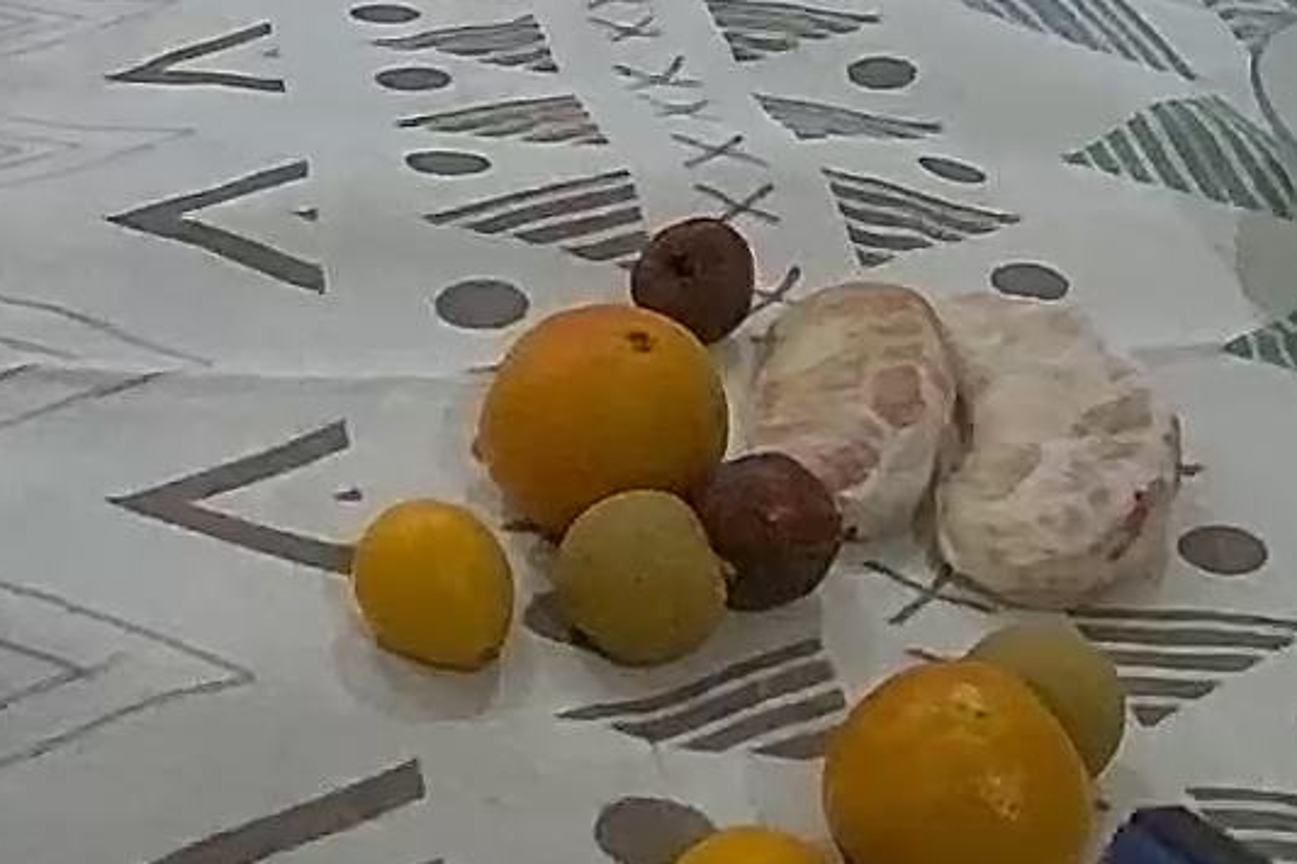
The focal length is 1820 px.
Question: Give your best guess for how wide the dull green-brown round fruit at (x=633, y=565) is. Use inches. Use a full sentence.
Answer: The dull green-brown round fruit at (x=633, y=565) measures 1.0 inches across.

Question: How broad is the small orange fruit at (x=607, y=400)? Use inches. Use a full sentence.
Answer: The physical width of the small orange fruit at (x=607, y=400) comes out to 1.6 inches.

Question: Guess how far the small orange fruit at (x=607, y=400) is from the lens. Use inches. Use a full sentence.
Answer: Along the camera's viewing axis, the small orange fruit at (x=607, y=400) is 11.6 inches out.

Question: If I'm looking through this camera, how far away is the dull green-brown round fruit at (x=633, y=565)? Use inches. Use a full sentence.
Answer: The distance from the camera to the dull green-brown round fruit at (x=633, y=565) is 11.0 inches.

